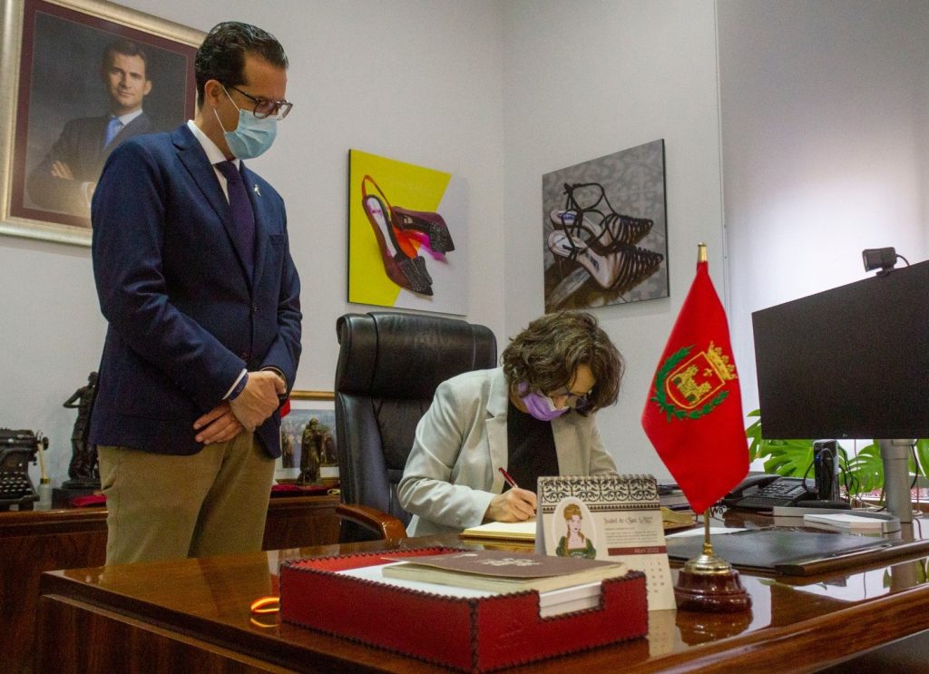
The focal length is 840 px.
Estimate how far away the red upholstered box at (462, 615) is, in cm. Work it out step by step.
Opposite edges: (279, 587), (648, 633)
Real size ≈ 27.5 cm
Size in pixels = √((648 - 279)² + (633 - 587)²) = 372 px
Distance = focal length · real size / size in pixels = 840 · 27.5 / 372 = 62.1 cm
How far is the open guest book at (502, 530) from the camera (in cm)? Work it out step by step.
Opposite edges: (461, 533), (536, 533)
Real size ≈ 12.6 cm
Size in pixels = 536 - 461 = 75 px
Distance = focal length · real size / size in pixels = 840 · 12.6 / 75 = 141.1 cm
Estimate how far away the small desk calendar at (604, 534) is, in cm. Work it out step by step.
Opposite edges: (535, 542), (666, 542)
Real size ≈ 13.2 cm
Size in pixels = 666 - 535 = 131 px
Distance = focal length · real size / size in pixels = 840 · 13.2 / 131 = 84.6 cm
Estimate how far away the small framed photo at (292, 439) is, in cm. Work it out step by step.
Opposite edges: (316, 392), (317, 484)
Real size ≈ 36.3 cm
Size in pixels = √((317 - 316)² + (484 - 392)²) = 92 px
Distance = focal length · real size / size in pixels = 840 · 36.3 / 92 = 331.4 cm
